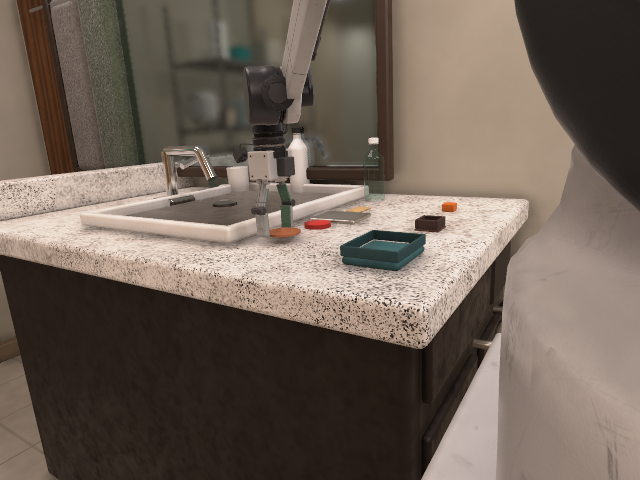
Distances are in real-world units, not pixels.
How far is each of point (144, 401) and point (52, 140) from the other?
6.207 feet

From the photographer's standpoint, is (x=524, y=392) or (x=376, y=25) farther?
(x=376, y=25)

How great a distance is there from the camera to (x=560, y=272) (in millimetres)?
83

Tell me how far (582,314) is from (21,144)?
2.845 meters

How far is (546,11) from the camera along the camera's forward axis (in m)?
0.072

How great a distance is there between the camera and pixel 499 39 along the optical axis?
1148 mm

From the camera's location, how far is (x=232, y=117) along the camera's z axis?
1.604 meters

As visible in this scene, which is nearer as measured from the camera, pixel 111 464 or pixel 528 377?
pixel 528 377

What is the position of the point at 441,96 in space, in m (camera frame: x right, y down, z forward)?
(0.343, -0.405, 1.259)

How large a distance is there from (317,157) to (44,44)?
5.601 ft

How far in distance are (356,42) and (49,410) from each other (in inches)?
57.11

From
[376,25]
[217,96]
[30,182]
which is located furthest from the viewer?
[217,96]

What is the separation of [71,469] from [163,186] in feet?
3.314

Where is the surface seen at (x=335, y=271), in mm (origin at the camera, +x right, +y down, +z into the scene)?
(24, 49, 688)

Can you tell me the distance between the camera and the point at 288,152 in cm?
87.6

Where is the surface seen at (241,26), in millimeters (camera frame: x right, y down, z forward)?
(-263, -714, 1491)

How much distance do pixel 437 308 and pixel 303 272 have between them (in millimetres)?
216

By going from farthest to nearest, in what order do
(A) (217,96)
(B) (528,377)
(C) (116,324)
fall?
(A) (217,96)
(C) (116,324)
(B) (528,377)

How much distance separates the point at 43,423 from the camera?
1428 millimetres

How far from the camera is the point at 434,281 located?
623mm

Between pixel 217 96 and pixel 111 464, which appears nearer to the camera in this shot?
pixel 111 464

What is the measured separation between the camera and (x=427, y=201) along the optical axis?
1.249m

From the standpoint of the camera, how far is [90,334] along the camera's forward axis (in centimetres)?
112.8
